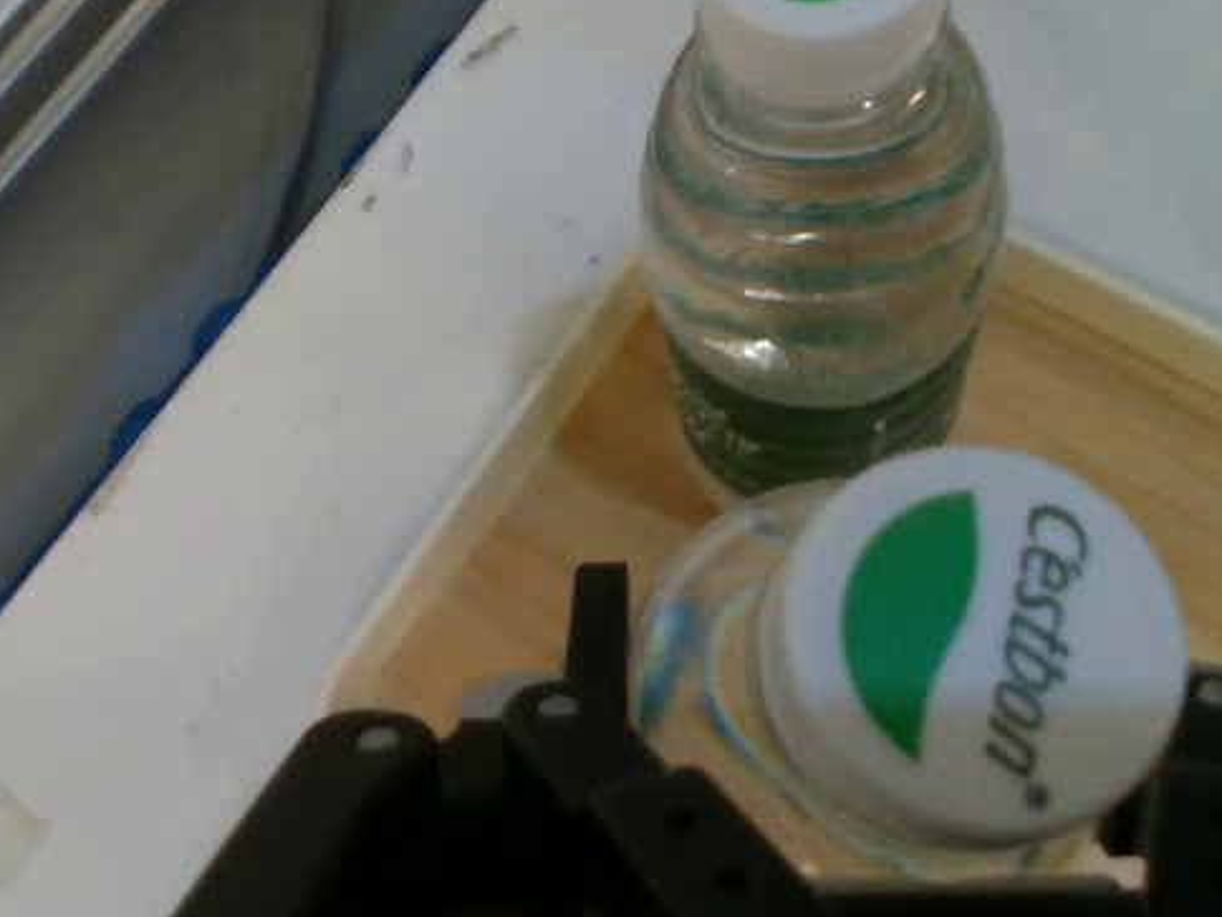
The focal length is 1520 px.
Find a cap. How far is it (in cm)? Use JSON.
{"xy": [978, 645], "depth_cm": 13.5}
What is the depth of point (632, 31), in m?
0.425
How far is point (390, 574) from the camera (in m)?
0.375
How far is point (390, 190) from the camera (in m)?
0.417
